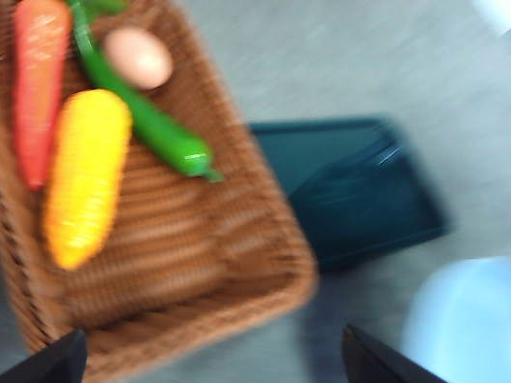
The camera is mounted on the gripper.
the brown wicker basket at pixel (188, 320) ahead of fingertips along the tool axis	0.133 m
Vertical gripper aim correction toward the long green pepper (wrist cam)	up
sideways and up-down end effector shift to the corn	0.084 m left / 0.006 m up
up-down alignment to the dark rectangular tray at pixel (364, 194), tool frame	0.056 m down
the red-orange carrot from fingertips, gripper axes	0.125 m left / 0.058 m up / 0.222 m forward
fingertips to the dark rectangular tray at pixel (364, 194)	0.394 m
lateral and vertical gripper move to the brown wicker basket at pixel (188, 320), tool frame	0.018 m left / 0.076 m down
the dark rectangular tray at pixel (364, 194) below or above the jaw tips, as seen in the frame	above
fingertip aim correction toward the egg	0.065 m left / 0.081 m up
